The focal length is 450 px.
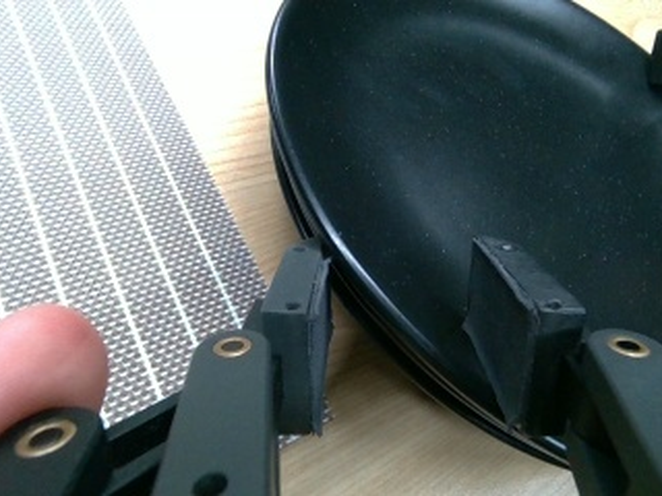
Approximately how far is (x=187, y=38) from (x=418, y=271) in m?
0.139

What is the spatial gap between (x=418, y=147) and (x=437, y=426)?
9.6 centimetres

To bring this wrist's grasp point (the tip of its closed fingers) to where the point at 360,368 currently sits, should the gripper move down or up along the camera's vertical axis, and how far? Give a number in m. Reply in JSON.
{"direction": "down", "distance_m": 0.029}

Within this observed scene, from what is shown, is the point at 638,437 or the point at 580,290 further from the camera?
the point at 580,290

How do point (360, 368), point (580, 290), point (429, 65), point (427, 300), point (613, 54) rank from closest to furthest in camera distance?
point (427, 300), point (360, 368), point (580, 290), point (429, 65), point (613, 54)

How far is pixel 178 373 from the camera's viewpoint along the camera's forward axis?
0.120m

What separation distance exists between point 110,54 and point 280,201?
0.084 metres

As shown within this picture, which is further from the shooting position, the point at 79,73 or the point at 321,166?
the point at 79,73

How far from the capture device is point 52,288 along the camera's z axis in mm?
122

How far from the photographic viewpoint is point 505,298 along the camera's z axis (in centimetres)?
7.7

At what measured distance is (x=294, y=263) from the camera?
0.087m

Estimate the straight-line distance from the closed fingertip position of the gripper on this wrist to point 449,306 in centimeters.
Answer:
1.6

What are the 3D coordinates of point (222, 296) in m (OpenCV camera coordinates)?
(-0.032, 0.014, 0.134)

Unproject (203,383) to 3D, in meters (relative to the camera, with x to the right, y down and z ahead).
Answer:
(-0.017, 0.018, 0.062)

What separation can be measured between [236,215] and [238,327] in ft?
0.127

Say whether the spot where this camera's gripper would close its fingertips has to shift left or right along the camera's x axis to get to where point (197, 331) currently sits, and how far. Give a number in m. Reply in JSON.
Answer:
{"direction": "left", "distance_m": 0.054}

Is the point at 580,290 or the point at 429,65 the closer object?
the point at 580,290

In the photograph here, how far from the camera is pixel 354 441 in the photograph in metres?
0.125

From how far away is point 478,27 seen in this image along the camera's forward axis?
0.199 meters

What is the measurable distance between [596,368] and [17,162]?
0.156m

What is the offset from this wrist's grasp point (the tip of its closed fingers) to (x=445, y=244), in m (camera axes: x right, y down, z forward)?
(0.020, -0.009, 0.030)

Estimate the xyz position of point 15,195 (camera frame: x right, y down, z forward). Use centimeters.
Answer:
(-8.8, -1.5, 13.2)

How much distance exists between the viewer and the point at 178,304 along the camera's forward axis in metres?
0.130

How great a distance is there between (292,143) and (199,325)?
0.197 feet

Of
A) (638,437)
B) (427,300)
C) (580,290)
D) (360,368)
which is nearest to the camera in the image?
(638,437)

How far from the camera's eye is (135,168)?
14.8 centimetres

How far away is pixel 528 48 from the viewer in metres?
0.205
